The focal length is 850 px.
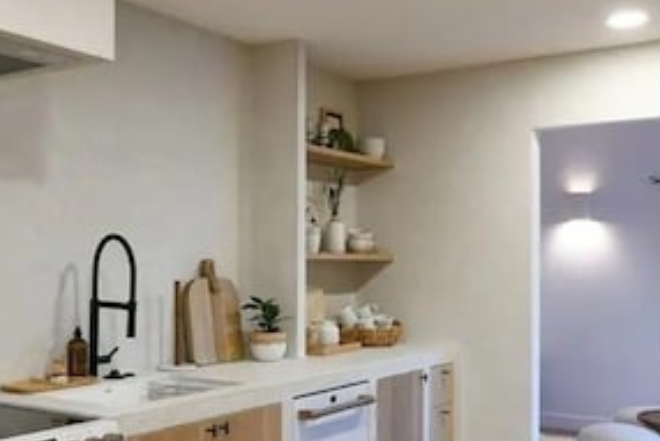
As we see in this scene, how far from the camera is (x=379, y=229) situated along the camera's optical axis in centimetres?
498

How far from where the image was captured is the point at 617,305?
23.7 ft

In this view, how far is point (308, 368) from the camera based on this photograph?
3.64 metres

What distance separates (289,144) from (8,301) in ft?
5.46

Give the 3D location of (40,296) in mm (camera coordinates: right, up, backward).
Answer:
(-1037, -271, -2940)

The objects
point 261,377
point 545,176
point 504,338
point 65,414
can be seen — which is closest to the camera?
point 65,414

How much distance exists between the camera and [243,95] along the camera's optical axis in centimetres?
415

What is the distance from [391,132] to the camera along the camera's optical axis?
16.3 feet

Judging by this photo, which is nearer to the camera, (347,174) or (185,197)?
(185,197)

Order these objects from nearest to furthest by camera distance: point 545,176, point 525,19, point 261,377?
point 261,377 < point 525,19 < point 545,176

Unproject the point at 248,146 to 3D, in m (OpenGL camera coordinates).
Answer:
(-0.40, 0.35, -4.14)

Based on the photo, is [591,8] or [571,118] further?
[571,118]

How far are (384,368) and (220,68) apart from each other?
158cm

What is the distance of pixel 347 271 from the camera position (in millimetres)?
4938

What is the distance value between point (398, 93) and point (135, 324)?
2.27 m

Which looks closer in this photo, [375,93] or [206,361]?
[206,361]

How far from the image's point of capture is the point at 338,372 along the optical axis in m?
3.55

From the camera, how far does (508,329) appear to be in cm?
462

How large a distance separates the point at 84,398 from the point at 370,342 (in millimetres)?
2134

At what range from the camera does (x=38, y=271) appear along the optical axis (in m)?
2.94

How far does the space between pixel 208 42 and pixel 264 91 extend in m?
0.38

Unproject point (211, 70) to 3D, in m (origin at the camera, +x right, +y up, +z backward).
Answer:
(-0.55, 0.69, -3.93)

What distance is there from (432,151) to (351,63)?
677mm
